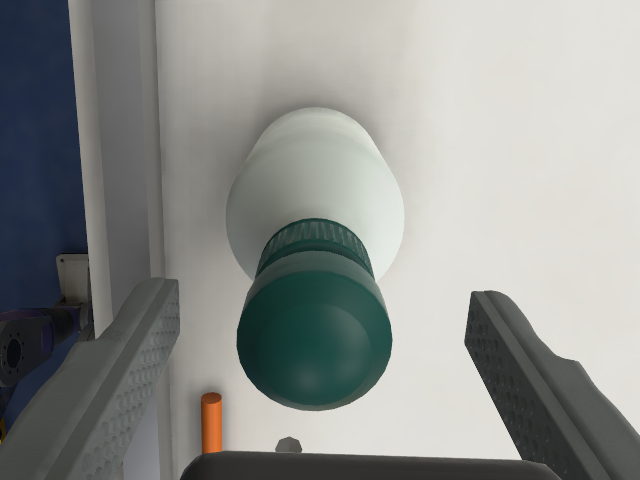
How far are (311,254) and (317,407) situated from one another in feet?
0.110

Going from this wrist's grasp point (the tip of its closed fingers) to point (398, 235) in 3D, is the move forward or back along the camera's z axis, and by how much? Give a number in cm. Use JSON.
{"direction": "forward", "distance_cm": 4.3}

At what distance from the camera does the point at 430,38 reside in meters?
0.283

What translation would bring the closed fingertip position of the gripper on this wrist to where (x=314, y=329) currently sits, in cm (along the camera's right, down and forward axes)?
(-0.2, -0.2, -4.9)

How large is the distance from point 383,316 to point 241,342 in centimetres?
3.1

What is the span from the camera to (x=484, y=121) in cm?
29.6

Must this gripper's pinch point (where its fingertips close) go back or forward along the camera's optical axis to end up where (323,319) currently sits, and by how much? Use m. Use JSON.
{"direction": "back", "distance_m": 0.049}

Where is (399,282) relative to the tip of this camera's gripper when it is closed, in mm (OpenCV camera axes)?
(42, 3, 155)

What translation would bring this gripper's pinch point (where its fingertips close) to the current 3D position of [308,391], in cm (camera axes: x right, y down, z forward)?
(-0.4, 1.1, -4.6)

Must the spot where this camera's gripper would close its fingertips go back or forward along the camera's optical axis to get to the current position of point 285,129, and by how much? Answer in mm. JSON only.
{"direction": "forward", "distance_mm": 59}

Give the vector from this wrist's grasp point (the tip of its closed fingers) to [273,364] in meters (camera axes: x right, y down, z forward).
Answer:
(-0.011, 0.005, -0.046)

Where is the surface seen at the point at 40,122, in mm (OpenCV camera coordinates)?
(-554, -233, 1173)

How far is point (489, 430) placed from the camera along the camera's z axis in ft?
1.156

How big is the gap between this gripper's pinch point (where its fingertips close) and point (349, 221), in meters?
0.032

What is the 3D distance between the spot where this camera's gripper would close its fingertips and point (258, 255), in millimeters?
38

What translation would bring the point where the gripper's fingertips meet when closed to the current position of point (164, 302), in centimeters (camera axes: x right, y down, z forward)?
(-4.0, -0.5, -1.9)

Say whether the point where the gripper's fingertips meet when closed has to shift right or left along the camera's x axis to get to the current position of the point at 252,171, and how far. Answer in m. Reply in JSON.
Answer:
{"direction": "left", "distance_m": 0.024}

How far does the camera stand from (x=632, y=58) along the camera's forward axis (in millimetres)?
287

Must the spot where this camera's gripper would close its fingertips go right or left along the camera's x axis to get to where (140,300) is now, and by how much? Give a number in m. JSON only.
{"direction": "left", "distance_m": 0.046}

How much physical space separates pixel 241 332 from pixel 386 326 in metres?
0.031
